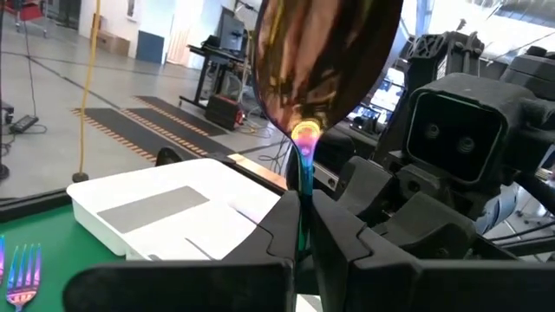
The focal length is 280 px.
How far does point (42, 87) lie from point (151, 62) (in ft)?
10.459

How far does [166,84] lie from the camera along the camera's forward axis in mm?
5459

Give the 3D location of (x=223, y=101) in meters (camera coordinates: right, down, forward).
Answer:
(-0.847, -0.854, 4.213)

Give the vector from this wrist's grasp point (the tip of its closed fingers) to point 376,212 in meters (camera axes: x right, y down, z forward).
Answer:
(0.047, 0.013, 0.055)

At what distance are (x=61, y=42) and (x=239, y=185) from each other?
637.4cm

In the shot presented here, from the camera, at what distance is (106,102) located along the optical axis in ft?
11.930

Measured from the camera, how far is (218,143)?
11.879ft

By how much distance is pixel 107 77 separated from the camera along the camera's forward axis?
15.580 feet

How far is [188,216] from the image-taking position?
1.435ft

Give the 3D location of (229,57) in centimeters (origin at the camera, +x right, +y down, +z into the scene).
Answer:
(-78.8, -158.1, 438.3)

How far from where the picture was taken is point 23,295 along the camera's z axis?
0.939ft

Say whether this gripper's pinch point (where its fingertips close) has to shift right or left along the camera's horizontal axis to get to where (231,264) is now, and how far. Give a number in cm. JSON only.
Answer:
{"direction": "left", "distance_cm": 1.6}

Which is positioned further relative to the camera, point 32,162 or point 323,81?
point 32,162

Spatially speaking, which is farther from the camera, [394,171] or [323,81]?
[394,171]

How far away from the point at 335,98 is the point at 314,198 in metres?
0.037

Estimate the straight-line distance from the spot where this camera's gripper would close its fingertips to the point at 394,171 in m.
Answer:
0.096

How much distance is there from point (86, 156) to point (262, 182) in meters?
2.202

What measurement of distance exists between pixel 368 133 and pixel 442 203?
3.633 ft

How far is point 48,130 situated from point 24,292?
2847 millimetres

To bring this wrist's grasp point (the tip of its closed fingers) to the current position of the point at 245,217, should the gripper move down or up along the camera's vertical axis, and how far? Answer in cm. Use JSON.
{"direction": "down", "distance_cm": 8.7}

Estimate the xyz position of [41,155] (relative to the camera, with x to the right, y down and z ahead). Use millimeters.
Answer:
(-1796, -24, 2092)

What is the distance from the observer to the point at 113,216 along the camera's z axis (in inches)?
16.92

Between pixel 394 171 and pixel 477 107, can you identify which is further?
pixel 394 171

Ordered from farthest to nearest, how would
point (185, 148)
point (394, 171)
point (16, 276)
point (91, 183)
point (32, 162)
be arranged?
point (185, 148) > point (32, 162) > point (91, 183) > point (16, 276) > point (394, 171)

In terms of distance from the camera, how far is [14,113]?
2523 millimetres

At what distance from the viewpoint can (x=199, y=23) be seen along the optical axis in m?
5.726

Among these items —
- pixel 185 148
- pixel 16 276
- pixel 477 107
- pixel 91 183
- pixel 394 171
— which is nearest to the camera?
pixel 477 107
